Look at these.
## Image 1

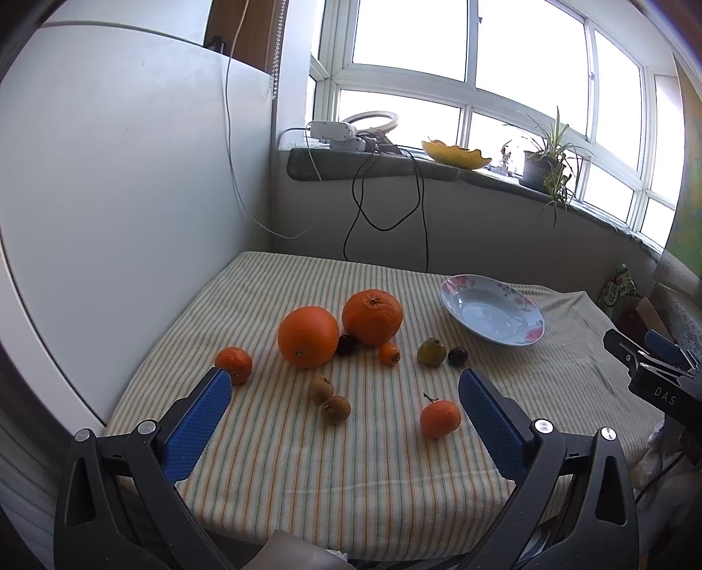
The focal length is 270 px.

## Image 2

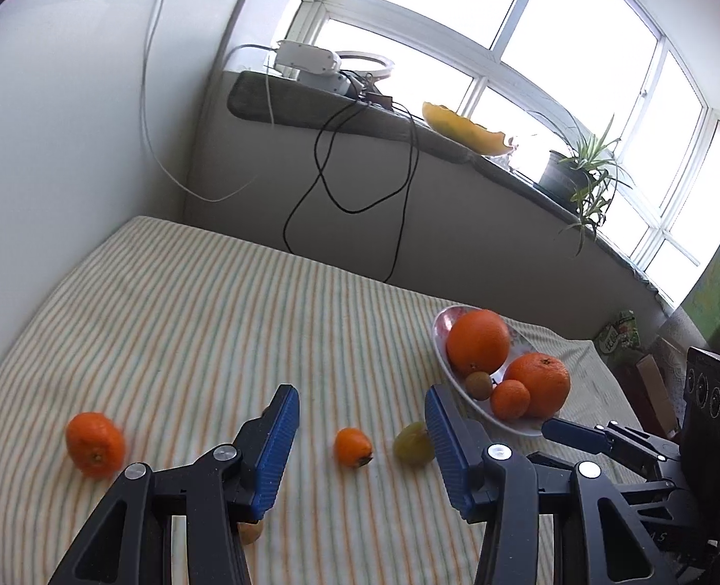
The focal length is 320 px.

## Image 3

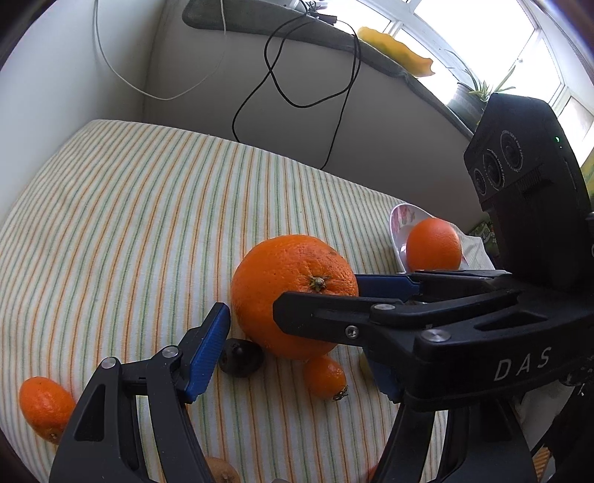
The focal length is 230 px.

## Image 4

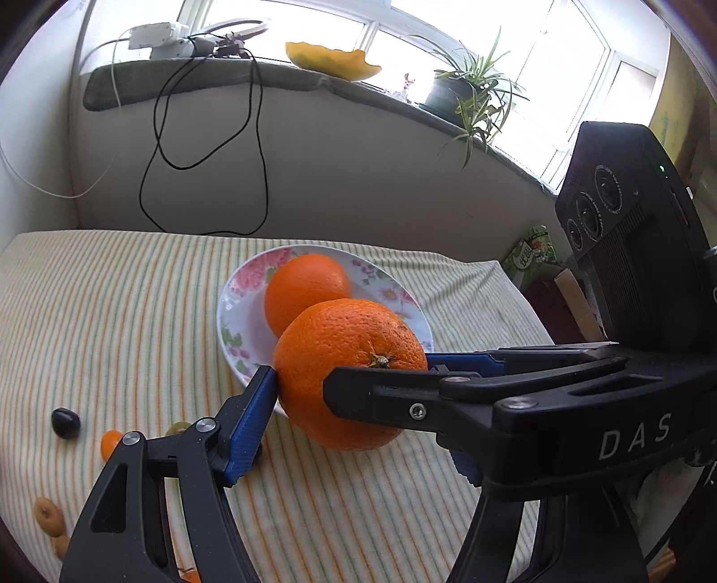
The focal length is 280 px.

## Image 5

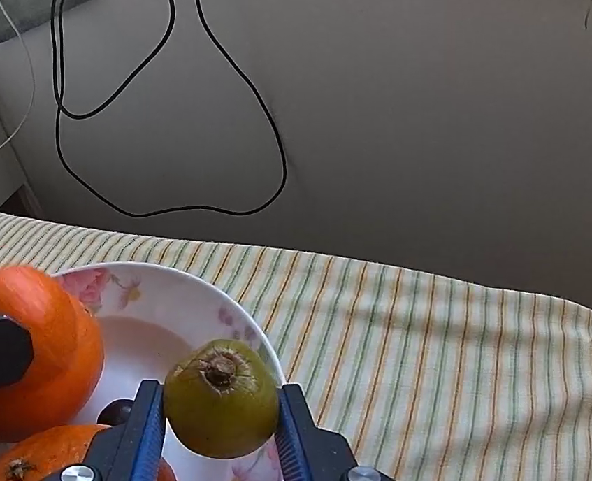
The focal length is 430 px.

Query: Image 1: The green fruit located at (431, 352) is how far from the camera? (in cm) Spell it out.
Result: Twenty-nine centimetres
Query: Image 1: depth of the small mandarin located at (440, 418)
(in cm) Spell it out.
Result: Twenty centimetres
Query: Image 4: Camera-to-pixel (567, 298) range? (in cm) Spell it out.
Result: Sixty-five centimetres
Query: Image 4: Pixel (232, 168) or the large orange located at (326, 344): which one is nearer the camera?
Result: The large orange located at (326, 344)
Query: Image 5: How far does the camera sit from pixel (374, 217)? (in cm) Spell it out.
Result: Forty-seven centimetres
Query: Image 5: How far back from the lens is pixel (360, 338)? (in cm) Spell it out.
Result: Twenty centimetres
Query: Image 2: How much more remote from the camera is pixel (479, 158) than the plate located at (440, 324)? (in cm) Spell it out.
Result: Nineteen centimetres
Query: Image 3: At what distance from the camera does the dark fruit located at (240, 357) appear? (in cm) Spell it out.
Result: Eleven centimetres
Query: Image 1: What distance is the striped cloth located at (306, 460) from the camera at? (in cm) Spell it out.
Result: Nineteen centimetres
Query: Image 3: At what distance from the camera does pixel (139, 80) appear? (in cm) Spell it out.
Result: Twenty-six centimetres
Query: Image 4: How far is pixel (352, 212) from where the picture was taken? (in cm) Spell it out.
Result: Fifty-six centimetres
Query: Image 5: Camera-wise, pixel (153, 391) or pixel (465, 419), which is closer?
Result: Pixel (153, 391)
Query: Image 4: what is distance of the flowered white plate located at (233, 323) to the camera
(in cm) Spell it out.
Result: Eighteen centimetres
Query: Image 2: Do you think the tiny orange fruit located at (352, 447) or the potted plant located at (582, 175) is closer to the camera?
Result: The tiny orange fruit
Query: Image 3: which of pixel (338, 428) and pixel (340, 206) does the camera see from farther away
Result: Pixel (340, 206)
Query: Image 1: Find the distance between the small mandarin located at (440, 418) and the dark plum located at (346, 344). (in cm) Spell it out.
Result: Fourteen centimetres
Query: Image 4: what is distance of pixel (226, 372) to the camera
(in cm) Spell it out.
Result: Eighteen centimetres
